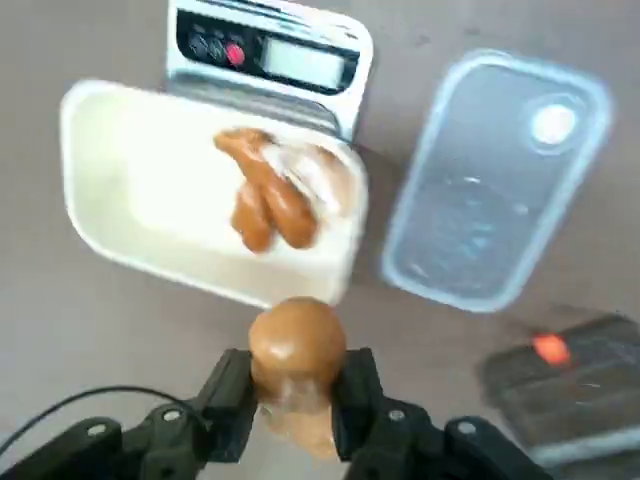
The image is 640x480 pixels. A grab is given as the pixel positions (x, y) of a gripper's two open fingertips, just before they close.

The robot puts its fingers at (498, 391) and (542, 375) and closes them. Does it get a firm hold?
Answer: No

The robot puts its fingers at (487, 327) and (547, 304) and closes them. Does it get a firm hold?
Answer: No

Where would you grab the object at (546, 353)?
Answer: [[528, 358], [575, 338]]

